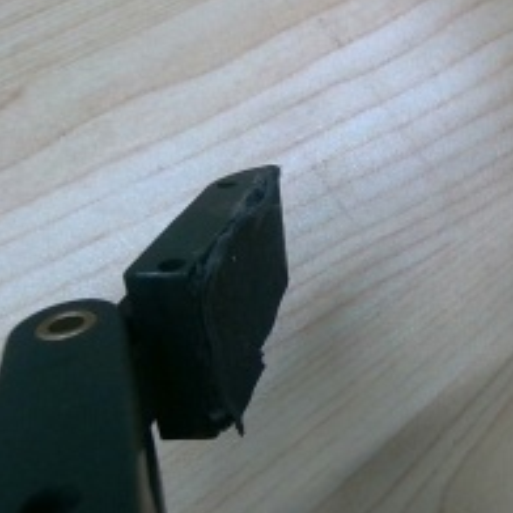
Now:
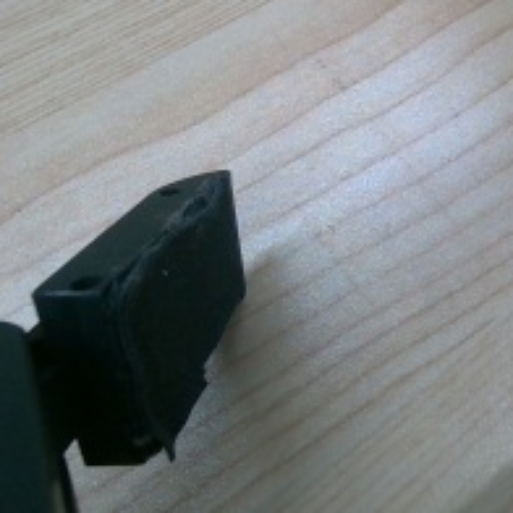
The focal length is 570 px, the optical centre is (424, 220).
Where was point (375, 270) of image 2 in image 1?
[360, 198]
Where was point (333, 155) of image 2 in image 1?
[329, 102]
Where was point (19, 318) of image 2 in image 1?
[67, 221]
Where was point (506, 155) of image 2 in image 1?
[474, 110]
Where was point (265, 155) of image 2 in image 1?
[272, 99]
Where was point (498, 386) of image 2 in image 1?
[453, 293]
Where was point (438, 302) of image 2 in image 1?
[410, 226]
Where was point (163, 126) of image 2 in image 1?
[186, 70]
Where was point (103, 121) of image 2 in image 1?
[134, 63]
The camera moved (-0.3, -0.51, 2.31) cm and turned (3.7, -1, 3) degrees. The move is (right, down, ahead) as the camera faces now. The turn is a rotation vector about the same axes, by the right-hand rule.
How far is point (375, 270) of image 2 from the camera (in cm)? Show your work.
Match in image 1: (360, 198)
Lens distortion: small
With the camera's turn undone = (360, 198) rotated by (-3.7, 1, -3) degrees = (370, 238)
Parallax in y = 238 - 270 = -32 px
Pixels from centre = 238 - 220 = 18 px
Depth = (focal length × move down - pixels from centre × move ahead) / parallax = (570 × (-0.51) - 18 × 2.31) / (-32) = (-290.7 - 41.58) / (-32) = -332.28 / (-32) = 10.4 cm
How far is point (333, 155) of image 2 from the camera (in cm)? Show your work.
Match in image 1: (329, 102)
Lens distortion: small
With the camera's turn undone = (329, 102) rotated by (-3.7, 1, -3) degrees = (335, 145)
Parallax in y = 145 - 155 = -10 px
Pixels from centre = 145 - 220 = -75 px
Depth = (focal length × move down - pixels from centre × move ahead) / parallax = (570 × (-0.51) - (-75) × 2.31) / (-10) = (-290.7 - (-173.25)) / (-10) = -117.45 / (-10) = 11.7 cm
